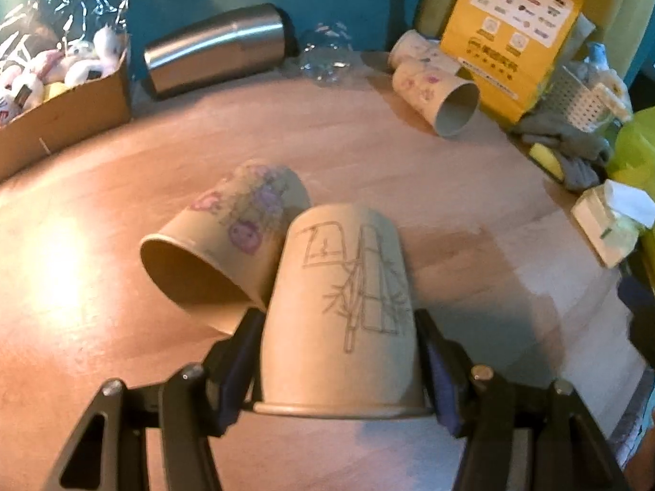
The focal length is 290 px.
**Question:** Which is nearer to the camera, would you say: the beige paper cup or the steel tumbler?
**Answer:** beige paper cup

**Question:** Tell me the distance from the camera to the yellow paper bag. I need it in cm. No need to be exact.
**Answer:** 23

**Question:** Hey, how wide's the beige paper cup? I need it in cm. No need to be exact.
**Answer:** 5

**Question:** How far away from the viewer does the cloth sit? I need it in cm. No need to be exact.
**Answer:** 27

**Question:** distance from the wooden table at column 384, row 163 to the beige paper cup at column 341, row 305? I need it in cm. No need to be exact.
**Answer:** 19

